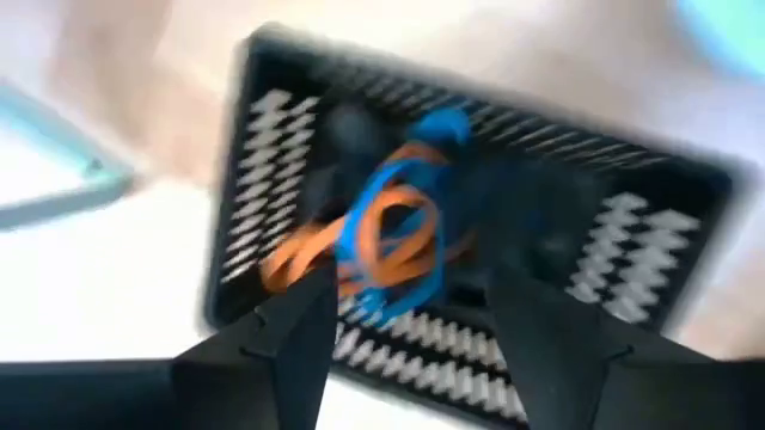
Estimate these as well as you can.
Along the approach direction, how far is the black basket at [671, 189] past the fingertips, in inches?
1.1 inches
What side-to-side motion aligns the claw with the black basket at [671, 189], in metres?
0.087 metres to the right
